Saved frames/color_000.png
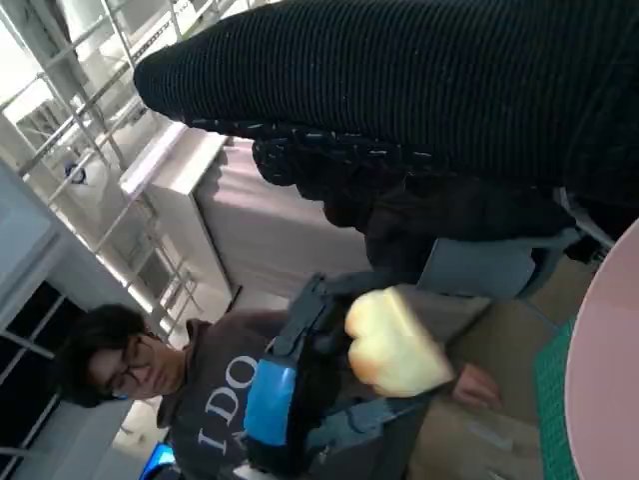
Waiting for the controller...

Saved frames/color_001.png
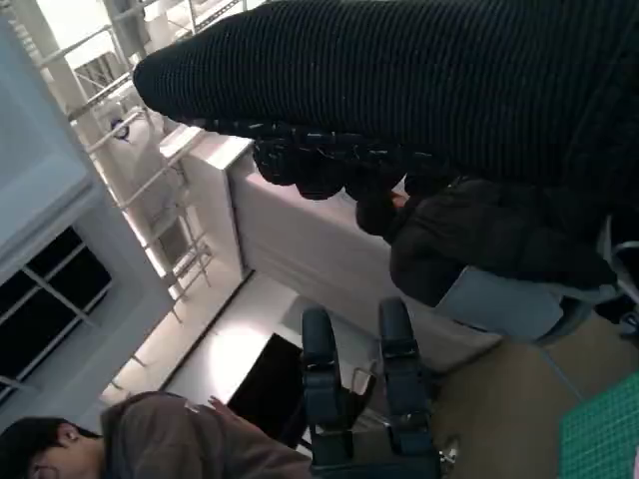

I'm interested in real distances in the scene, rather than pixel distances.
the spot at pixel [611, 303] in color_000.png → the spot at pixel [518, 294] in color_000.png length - 136 cm
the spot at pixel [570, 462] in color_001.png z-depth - 46 cm
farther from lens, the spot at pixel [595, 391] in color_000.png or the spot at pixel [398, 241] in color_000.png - the spot at pixel [398, 241] in color_000.png
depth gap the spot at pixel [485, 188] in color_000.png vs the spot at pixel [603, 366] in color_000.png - 96 cm
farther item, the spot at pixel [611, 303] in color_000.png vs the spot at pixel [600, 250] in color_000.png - the spot at pixel [600, 250] in color_000.png
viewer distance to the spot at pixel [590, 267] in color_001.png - 111 cm
